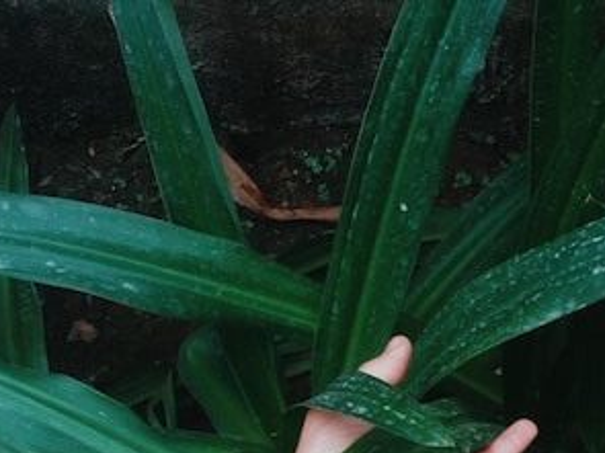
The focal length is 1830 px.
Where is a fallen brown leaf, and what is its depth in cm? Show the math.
Position in the image: (261, 201)
Edges: (224, 175), (333, 222)
Size in pixels = sqrt((333 - 224)^2 + (222 - 175)^2) = 119 px
Physical size: about 8.3 cm
Depth = focal length * physical size / size in pixels = 1830 * 8.3 / 119 = 127.6 cm
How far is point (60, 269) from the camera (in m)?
0.980
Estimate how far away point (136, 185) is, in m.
1.322
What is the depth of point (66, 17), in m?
1.244
